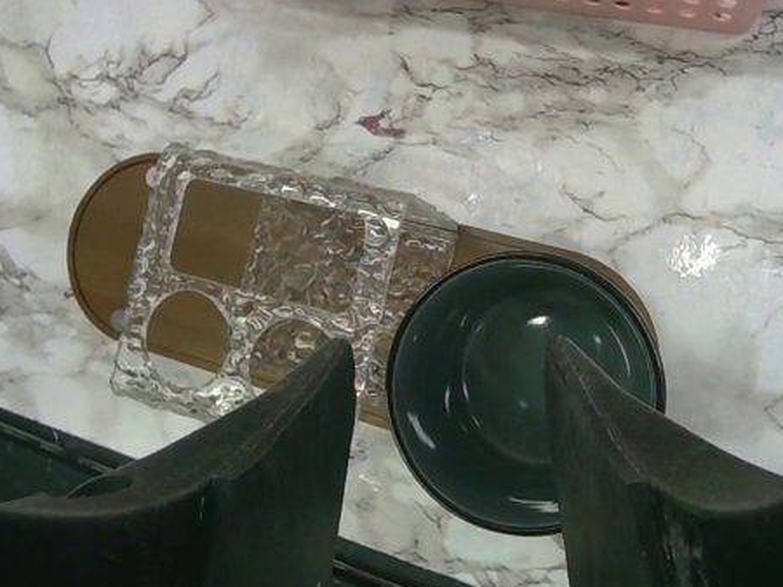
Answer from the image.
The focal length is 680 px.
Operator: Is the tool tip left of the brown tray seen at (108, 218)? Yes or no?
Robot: no
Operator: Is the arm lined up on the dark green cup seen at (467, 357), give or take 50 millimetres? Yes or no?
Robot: no
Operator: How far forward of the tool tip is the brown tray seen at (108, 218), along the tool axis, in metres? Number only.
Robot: 0.169
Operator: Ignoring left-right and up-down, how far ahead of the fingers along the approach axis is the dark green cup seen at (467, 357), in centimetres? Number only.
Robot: 7.8
